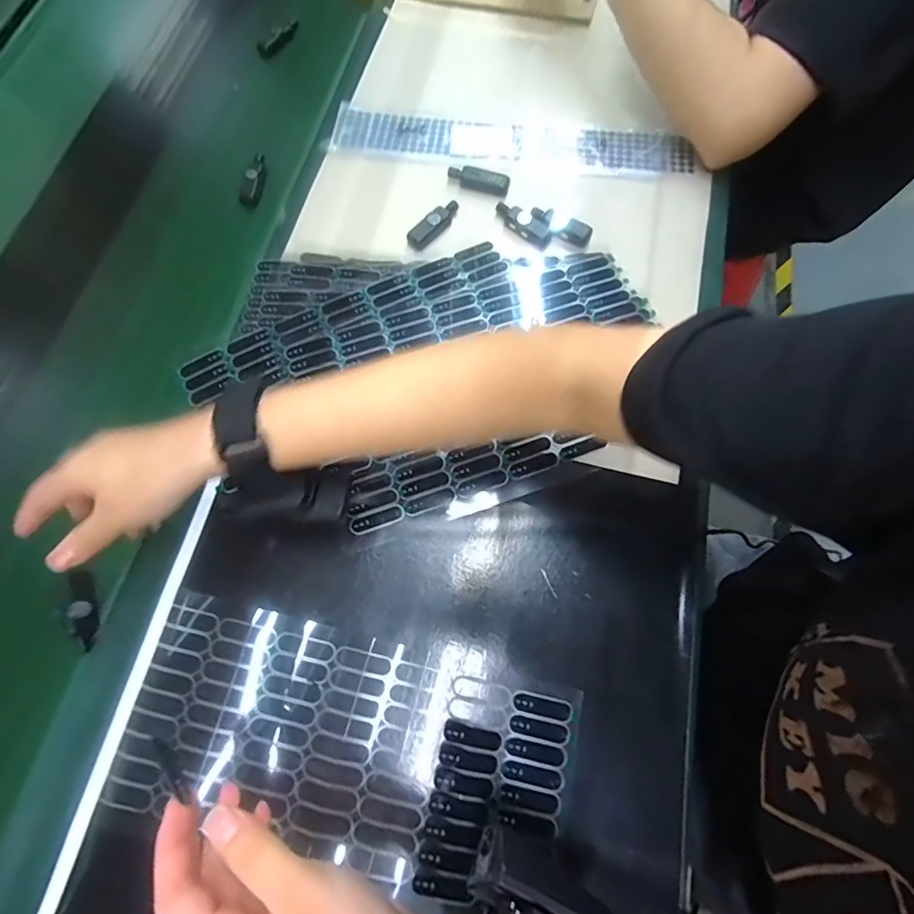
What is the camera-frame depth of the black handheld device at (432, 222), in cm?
44.3
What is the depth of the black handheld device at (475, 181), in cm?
45.8
